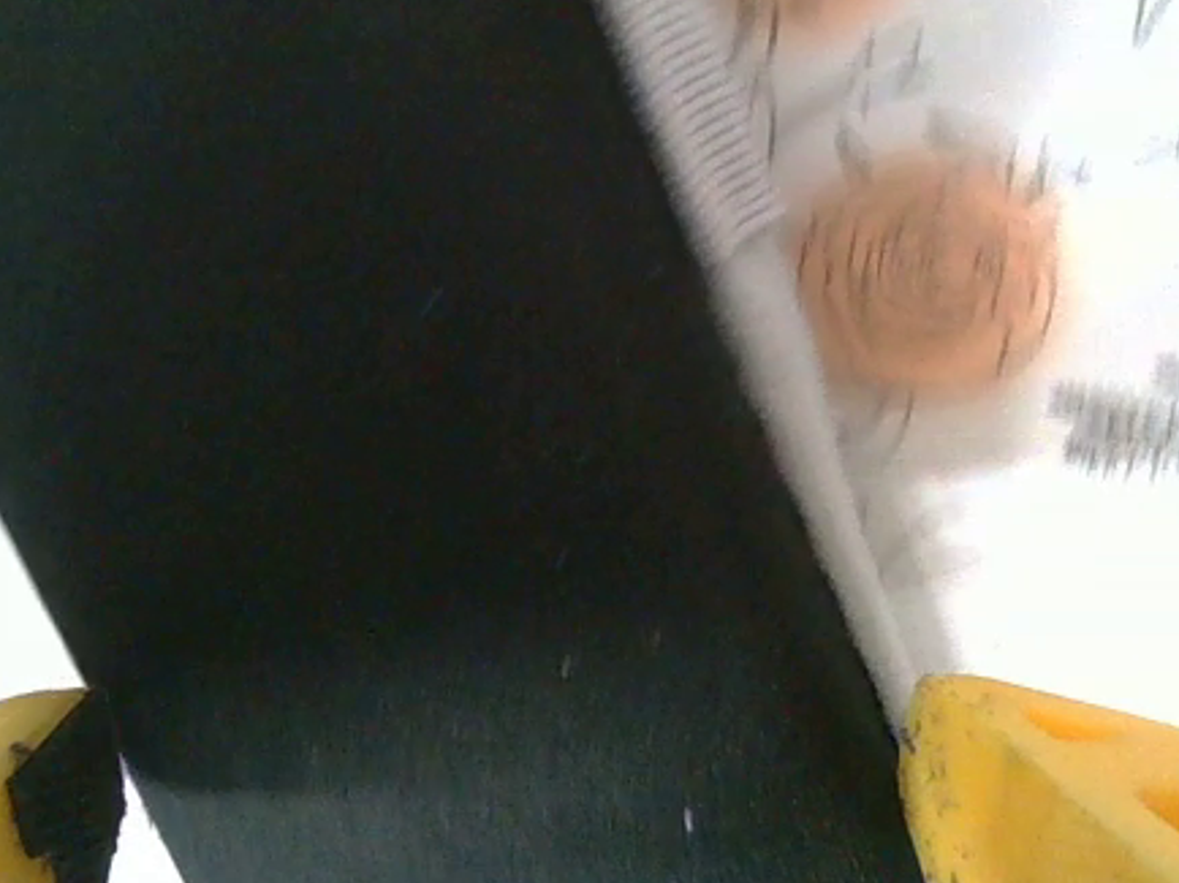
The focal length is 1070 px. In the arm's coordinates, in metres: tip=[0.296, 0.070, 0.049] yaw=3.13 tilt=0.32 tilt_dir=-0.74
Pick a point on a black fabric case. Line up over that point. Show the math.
Black fabric case: pixel (248, 186)
Where the gripper would land: (514, 715)
Error right in the picture ≈ -0.023 m
Error up in the picture ≈ 0.048 m
Picture right, in the arm's axes = (cos(yaw), sin(yaw)) = (cos(3.13), sin(3.13)) = (-1.000, 0.012)
Picture up, in the arm's axes = (-sin(yaw), cos(yaw)) = (-0.012, -1.000)
Move = error right × picture right + error up × picture up = -0.023 × (-1.000, 0.012) + 0.048 × (-0.012, -1.000) = (0.022, -0.048) m
New position = tip + move = (0.296, 0.070) + (0.022, -0.048) = (0.318, 0.022) m
Distance to move = √(0.022² + (-0.048)²) = 0.053 m
Lined up already (within 0.02 m)? 0.053 ≥ 0.02, so no
